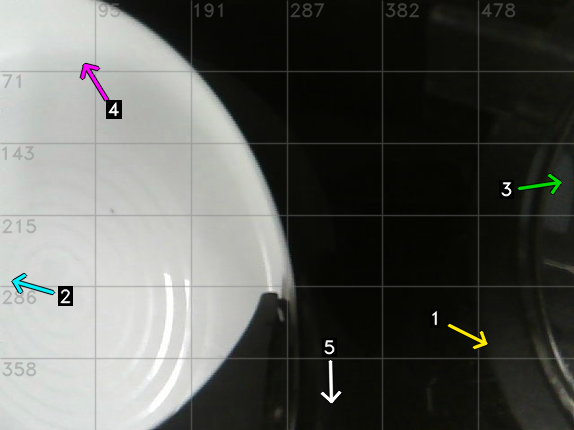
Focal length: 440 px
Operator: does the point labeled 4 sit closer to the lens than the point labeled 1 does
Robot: No
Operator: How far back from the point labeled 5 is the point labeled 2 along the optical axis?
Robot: 8.9 centimeters
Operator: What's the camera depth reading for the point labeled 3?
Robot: 10.8 centimeters
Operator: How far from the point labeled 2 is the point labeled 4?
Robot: 8.1 centimeters
